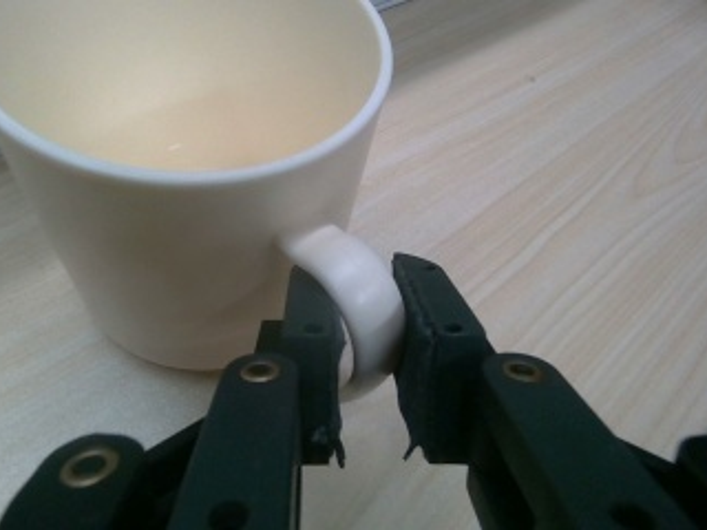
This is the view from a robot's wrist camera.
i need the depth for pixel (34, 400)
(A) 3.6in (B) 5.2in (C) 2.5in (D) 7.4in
B
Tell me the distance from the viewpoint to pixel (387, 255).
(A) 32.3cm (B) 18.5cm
B
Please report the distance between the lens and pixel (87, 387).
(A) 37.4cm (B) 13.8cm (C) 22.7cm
B
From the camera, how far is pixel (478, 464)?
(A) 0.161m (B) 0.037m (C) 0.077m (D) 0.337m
C
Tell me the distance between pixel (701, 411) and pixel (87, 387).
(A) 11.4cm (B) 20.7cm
B
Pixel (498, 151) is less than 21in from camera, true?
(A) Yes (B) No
A
